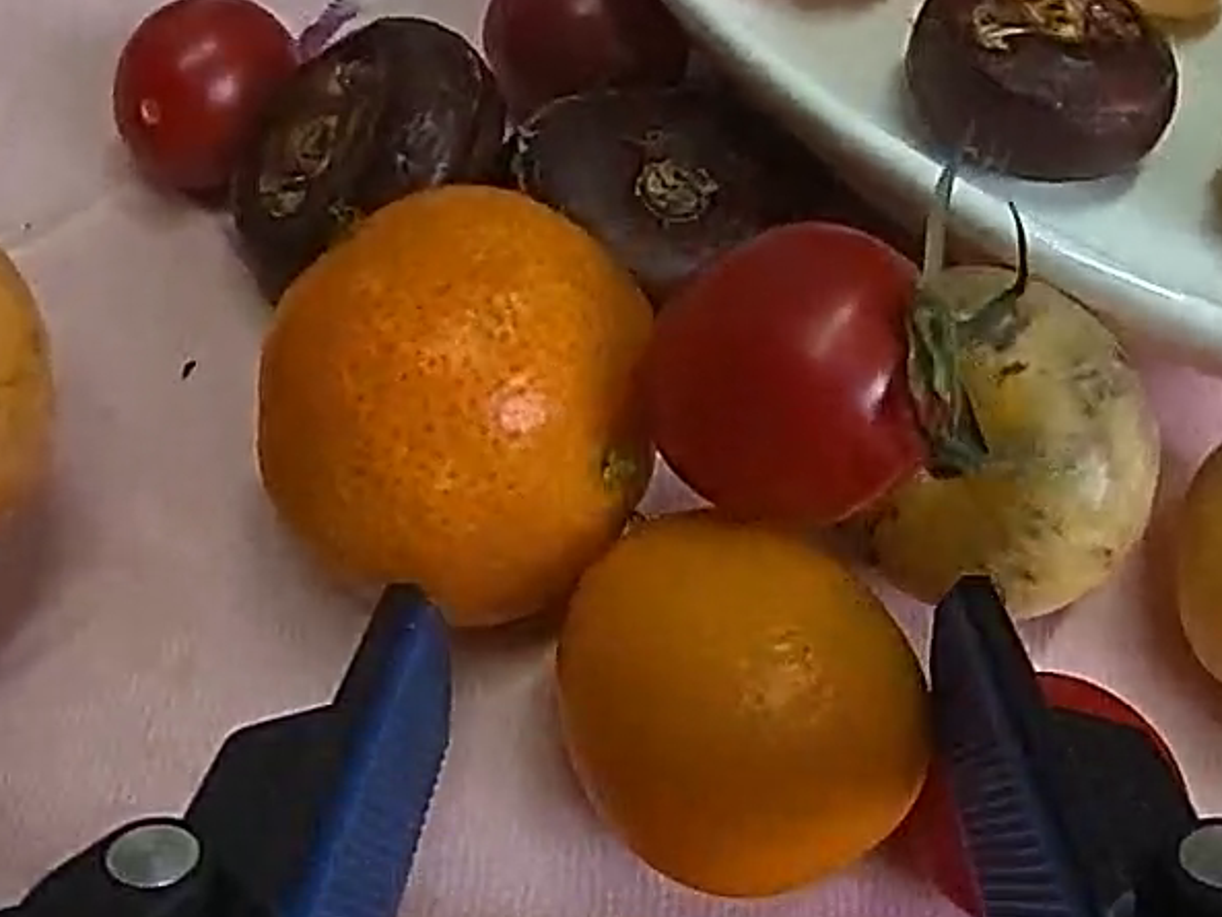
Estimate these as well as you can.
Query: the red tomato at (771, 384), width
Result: About 2.6 centimetres, judging by the image.
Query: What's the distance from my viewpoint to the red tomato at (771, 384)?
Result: It's roughly 11.5 centimetres from the lens.
